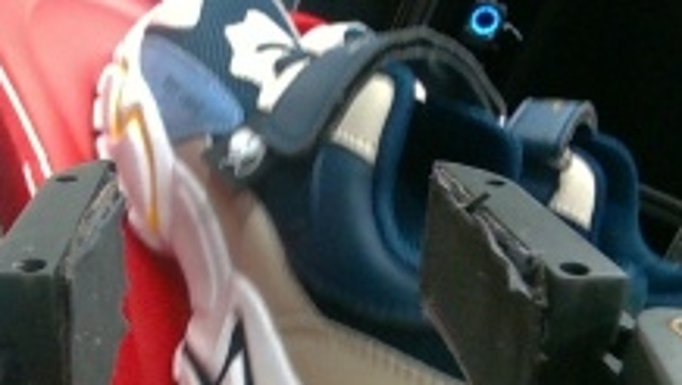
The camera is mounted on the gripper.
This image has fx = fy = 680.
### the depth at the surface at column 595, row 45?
About 146.3 cm from the camera.

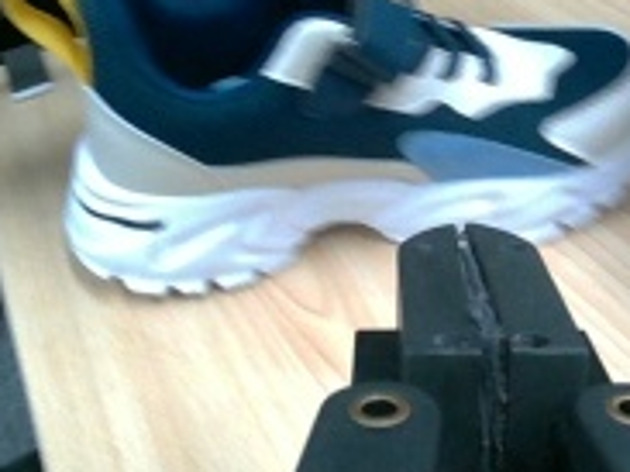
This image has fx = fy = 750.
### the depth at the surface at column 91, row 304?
About 28.4 cm from the camera.

